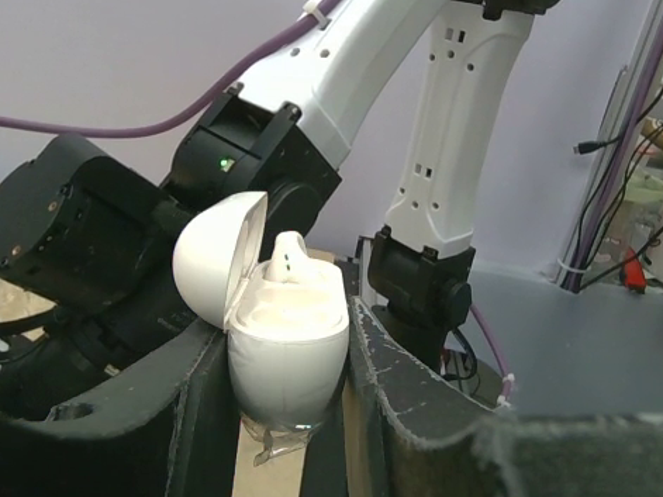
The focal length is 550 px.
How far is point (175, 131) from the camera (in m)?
0.77
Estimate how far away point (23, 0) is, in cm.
72.7
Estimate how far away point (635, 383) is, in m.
0.59
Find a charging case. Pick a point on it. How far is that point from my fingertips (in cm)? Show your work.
Where the fingertips would meet: pixel (293, 312), depth ≈ 14.8 cm
Charging case: pixel (289, 328), depth ≈ 10.4 cm
Ahead = object depth - fingertip depth = 10.4 - 14.8 = -4.4 cm
Right of the fingertips ≈ 0.2 cm
Down from the fingertips ≈ -0.4 cm
Total distance = sqrt(ahead^2 + right^2 + down^2) = sqrt((-4.4)^2 + 0.2^2 + (-0.4)^2) = 4.4 cm
